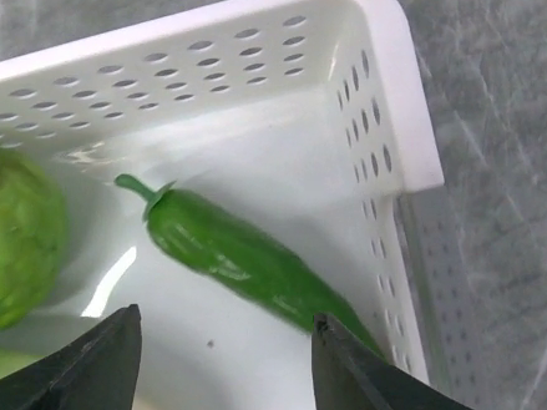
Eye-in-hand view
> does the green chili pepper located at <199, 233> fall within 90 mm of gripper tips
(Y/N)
Y.
